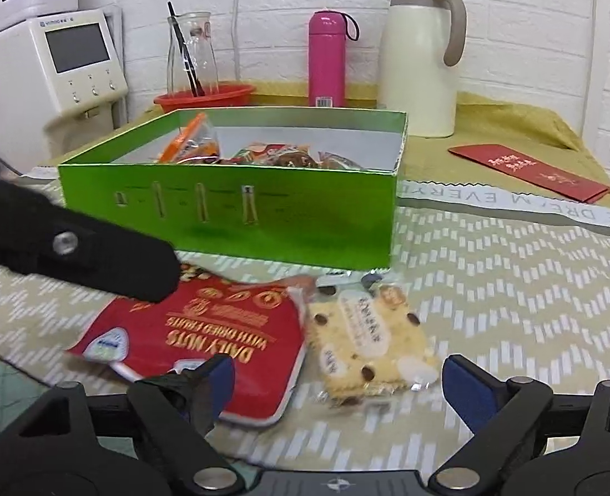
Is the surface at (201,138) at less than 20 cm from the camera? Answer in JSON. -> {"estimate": false}
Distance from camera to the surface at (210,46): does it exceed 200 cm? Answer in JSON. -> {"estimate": false}
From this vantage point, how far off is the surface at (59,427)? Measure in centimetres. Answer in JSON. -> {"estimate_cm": 7.5}
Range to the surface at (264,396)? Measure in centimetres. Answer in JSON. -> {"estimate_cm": 17.4}
